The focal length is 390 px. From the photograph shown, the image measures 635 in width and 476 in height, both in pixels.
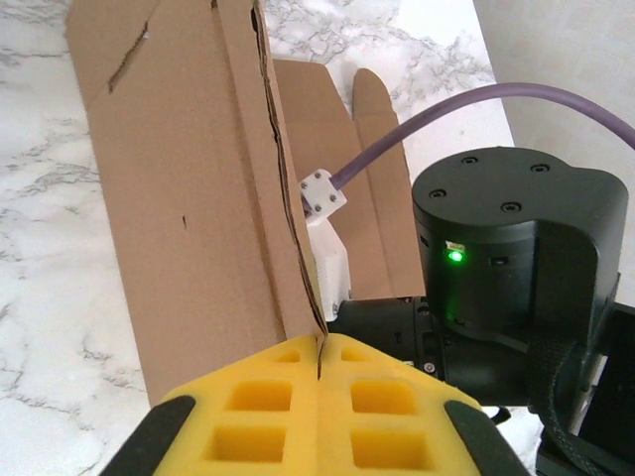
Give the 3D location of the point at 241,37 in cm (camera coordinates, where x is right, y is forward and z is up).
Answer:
(-2.1, 10.8, 5.6)

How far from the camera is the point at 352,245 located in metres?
0.336

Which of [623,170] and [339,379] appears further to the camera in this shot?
[623,170]

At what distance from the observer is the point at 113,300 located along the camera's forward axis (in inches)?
9.15

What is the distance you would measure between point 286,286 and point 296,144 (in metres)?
0.220

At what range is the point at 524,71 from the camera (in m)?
0.520

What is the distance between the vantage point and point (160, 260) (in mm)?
186

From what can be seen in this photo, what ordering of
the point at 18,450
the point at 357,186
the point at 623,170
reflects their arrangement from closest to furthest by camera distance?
the point at 18,450 < the point at 357,186 < the point at 623,170

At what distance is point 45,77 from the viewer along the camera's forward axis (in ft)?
0.735

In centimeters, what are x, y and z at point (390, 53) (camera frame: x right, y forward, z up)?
(7.5, 38.8, 18.4)

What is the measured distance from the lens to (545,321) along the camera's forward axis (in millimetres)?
141

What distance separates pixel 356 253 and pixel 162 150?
20.8 centimetres

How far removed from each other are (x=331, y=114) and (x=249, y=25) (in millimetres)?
239

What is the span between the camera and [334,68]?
34.7 centimetres

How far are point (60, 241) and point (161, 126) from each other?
0.374ft

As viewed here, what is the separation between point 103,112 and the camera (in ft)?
0.682

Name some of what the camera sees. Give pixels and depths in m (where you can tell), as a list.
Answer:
- green light [455,256]: 0.136 m
- paper box [190,198]: 0.151 m
- purple cable [438,111]

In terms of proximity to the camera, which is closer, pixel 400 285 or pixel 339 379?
pixel 339 379
